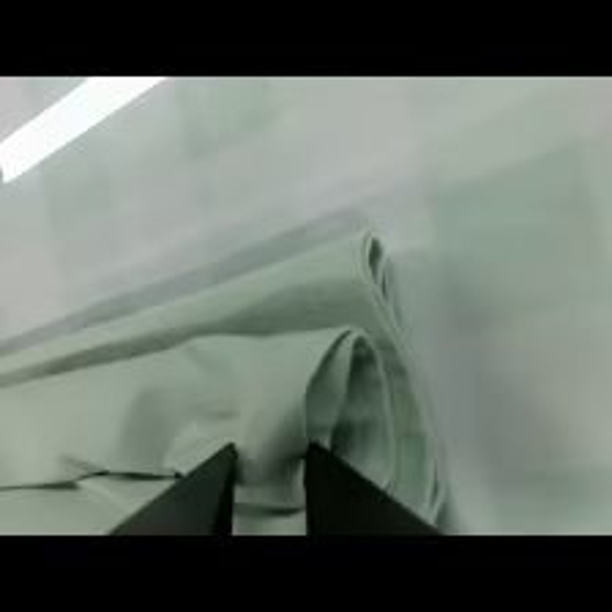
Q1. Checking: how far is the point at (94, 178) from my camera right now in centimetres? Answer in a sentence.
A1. It's 24.3 cm away.

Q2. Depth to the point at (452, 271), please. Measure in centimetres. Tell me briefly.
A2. Depth: 16.9 cm.

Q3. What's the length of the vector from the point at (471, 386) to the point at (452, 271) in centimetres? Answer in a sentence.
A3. I'd say 3.1 cm.

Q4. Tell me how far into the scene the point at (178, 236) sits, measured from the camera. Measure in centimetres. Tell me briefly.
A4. Roughly 22.1 cm.

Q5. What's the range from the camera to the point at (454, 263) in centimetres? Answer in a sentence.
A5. Its depth is about 16.8 cm.

